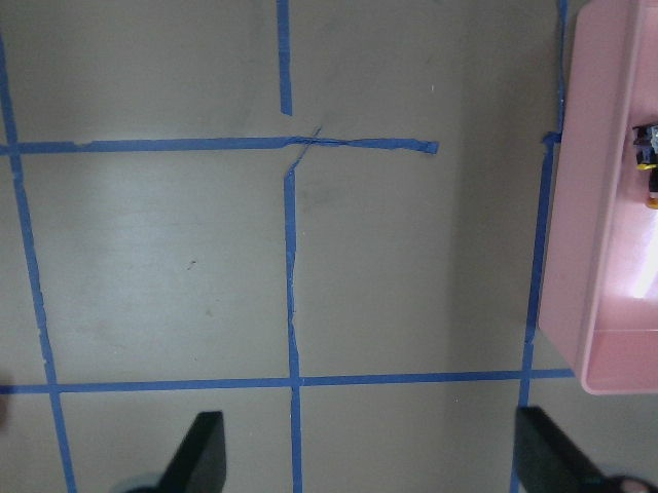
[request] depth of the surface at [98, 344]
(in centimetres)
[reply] Estimated at 47.0 centimetres.
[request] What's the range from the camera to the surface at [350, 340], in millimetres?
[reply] I'd say 477 millimetres.
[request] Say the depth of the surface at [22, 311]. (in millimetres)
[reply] Depth: 460 millimetres.
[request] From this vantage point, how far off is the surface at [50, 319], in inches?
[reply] Close to 18.2 inches.
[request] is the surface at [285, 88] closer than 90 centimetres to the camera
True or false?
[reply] True.
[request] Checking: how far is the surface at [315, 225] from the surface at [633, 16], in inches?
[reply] Estimated: 11.3 inches.
